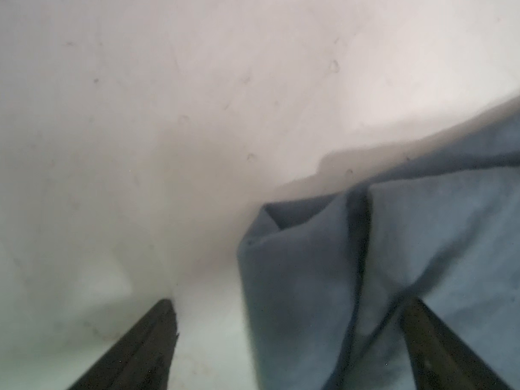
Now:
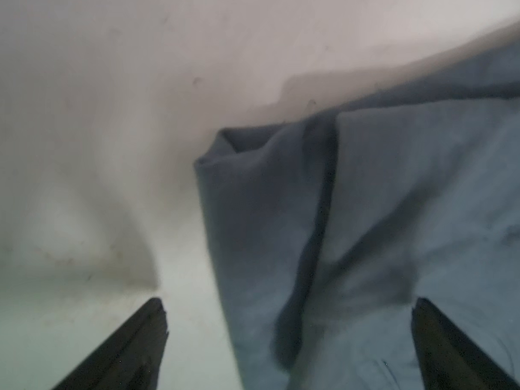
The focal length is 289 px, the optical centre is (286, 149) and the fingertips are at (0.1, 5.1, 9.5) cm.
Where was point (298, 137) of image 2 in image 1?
[342, 211]
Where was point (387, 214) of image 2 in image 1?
[418, 277]
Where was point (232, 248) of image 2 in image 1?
[278, 326]
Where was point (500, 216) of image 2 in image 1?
out of view
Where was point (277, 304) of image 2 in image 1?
[318, 382]
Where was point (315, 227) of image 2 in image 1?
[353, 299]
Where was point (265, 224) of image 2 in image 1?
[312, 299]
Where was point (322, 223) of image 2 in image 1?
[358, 292]
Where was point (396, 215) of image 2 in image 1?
[426, 277]
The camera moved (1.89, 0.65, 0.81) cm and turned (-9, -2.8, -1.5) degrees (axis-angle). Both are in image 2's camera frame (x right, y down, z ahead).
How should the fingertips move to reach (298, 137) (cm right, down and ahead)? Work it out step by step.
Match in image 1: (342, 211)
Lens distortion: small
Corrected for the turn = (342, 211) rotated by (9, 2.8, 1.5) degrees = (354, 167)
Disparity in x = 354 - 298 = 56 px
Pixels from centre = 354 - 286 = 68 px
Depth = (focal length * move right - pixels from centre * move ahead) / disparity = (289 * 1.89 - 68 * 0.81) / 56 = (546.21 - 55.08) / 56 = 491.13 / 56 = 8.8 cm
Right of the camera = (x - centre x) * depth / focal length = (298 - 286) * 8.8 / 289 = 0.4 cm
Down from the camera = (y - centre y) * depth / focal length = (137 - 149) * 8.8 / 289 = -0.4 cm
From the fingertips = (right, down, depth) - fingertips = (0.4, -0.4, 8.8) - (0.1, 5.1, 9.5) = (0.3, -5.5, -0.7) cm
Between the fingers? no
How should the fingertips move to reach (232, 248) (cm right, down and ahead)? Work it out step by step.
Match in image 1: (278, 326)
Lens distortion: small
Corrected for the turn = (278, 326) rotated by (9, 2.8, 1.5) degrees = (289, 268)
Disparity in x = 289 - 232 = 57 px
Pixels from centre = 289 - 286 = 3 px
Depth = (focal length * move right - pixels from centre * move ahead) / disparity = (289 * 1.89 - 3 * 0.81) / 57 = (546.21 - 2.43) / 57 = 543.78 / 57 = 9.5 cm
Right of the camera ~ -1.8 cm
Down from the camera ~ 3.1 cm
From the fingertips = (right, down, depth) - fingertips = (-1.8, 3.1, 9.5) - (0.1, 5.1, 9.5) = (-1.9, -2.0, 0.0) cm
Between the fingers? maybe
